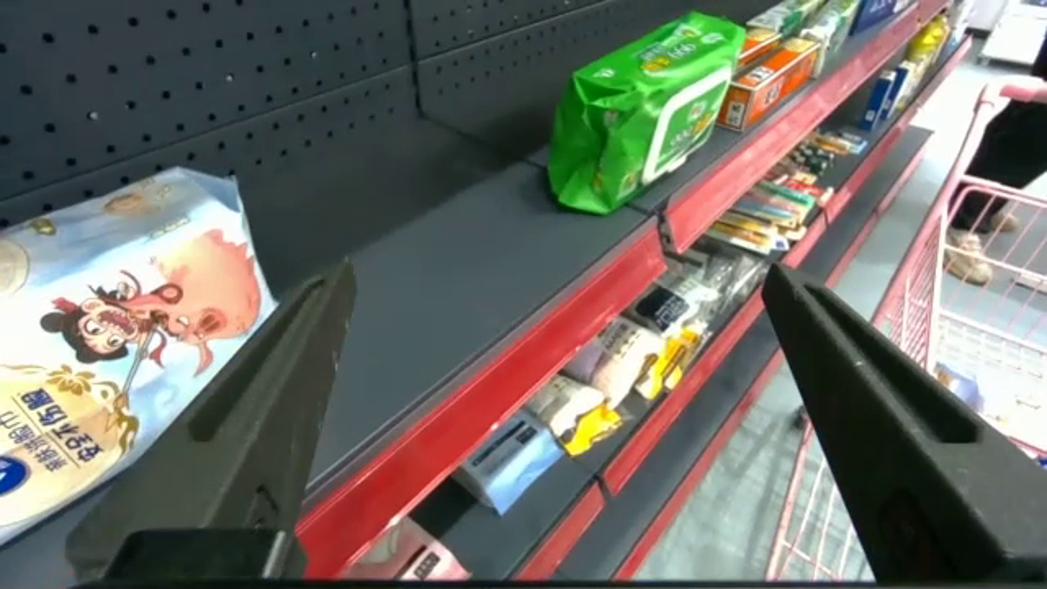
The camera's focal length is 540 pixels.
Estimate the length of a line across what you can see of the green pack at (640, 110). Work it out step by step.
Physical span ≈ 21.0 cm
Endpoints: (547, 174), (744, 39)
Span in the image = √((744 - 547)² + (174 - 39)²) = 239 px
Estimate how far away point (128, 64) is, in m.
0.394
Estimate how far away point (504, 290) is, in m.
0.373
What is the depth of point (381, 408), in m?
0.301
